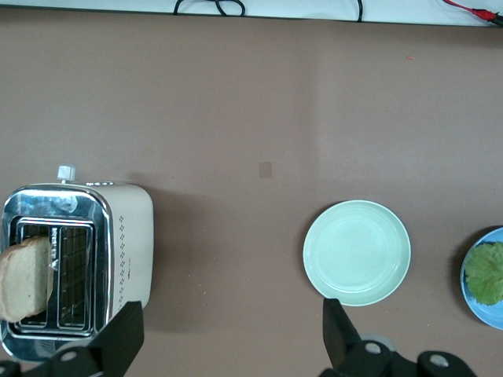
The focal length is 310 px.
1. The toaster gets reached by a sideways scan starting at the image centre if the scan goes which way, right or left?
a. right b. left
b. left
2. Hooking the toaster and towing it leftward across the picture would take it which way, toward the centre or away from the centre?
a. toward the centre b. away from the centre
b. away from the centre
